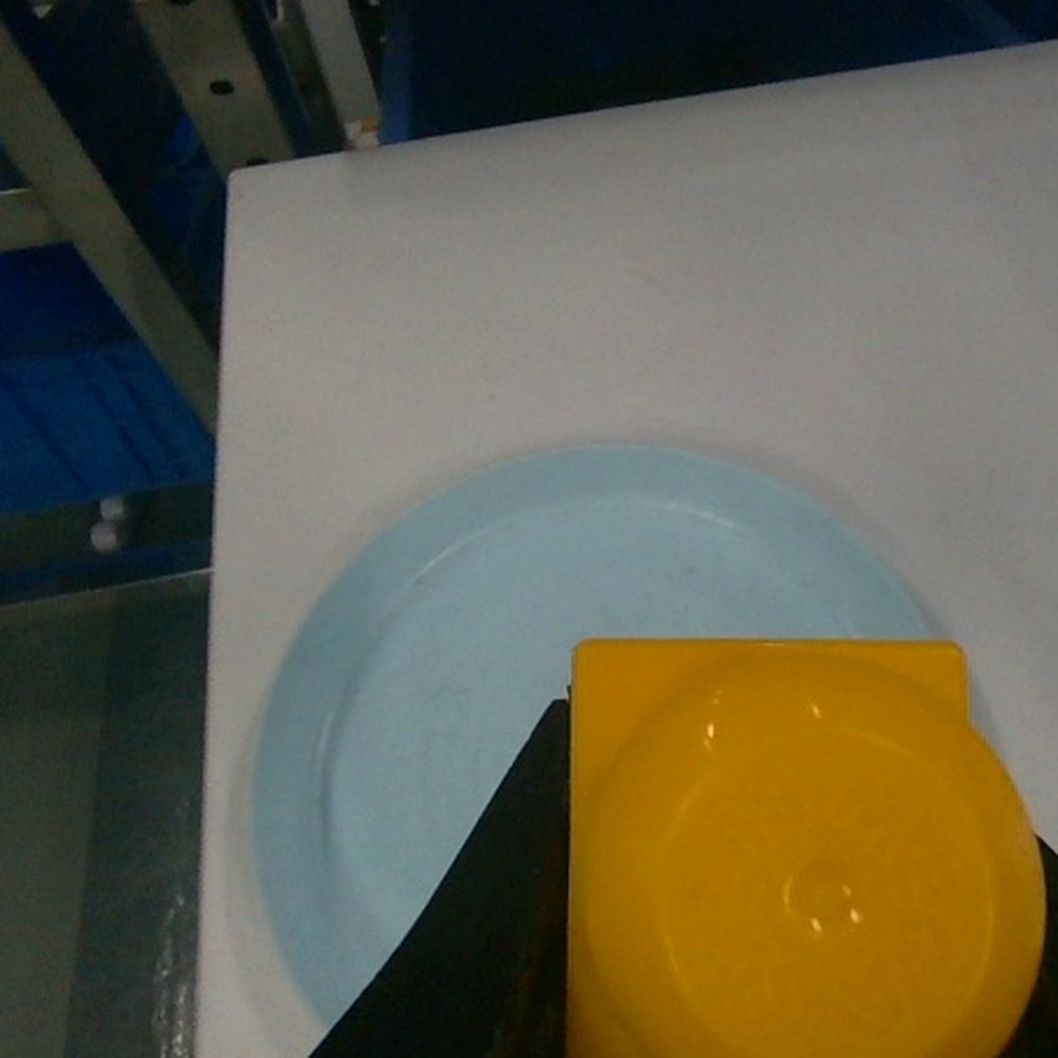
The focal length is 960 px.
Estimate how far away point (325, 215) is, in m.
0.379
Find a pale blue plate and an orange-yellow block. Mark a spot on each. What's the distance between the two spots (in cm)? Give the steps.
Pale blue plate: at (481, 651), depth ~ 26.9 cm
Orange-yellow block: at (793, 861), depth ~ 6.2 cm
Gap across the image ~ 5.5 cm
Depth gap = 26.9 - 6.2 = 20.7 cm
Total distance = sqrt(gap across the image**2 + depth gap**2) = sqrt(5.5**2 + 20.7**2) = 21.4 cm
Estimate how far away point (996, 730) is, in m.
0.253
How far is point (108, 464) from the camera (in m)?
0.849
